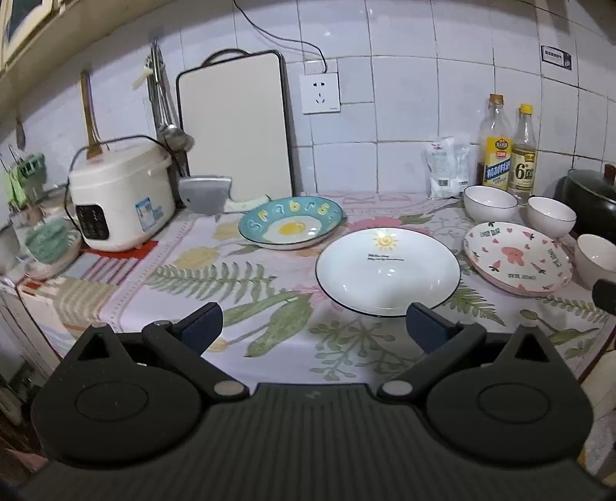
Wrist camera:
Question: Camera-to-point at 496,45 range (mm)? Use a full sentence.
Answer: In camera coordinates, the point at 496,45 has a depth of 457 mm.

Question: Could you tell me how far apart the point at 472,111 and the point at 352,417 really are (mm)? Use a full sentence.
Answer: The real-world distance between the point at 472,111 and the point at 352,417 is approximately 719 mm.

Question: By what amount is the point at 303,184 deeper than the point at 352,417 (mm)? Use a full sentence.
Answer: The additional distance from the camera to the point at 303,184, beyond the point at 352,417, is 665 mm.

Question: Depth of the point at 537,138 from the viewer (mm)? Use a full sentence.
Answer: Relative to the camera, the point at 537,138 sits at a depth of 548 mm.

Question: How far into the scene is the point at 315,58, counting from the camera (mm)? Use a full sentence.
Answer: In camera coordinates, the point at 315,58 has a depth of 554 mm.

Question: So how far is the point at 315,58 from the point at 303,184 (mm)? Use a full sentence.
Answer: The direct distance between the point at 315,58 and the point at 303,184 works out to 313 mm.

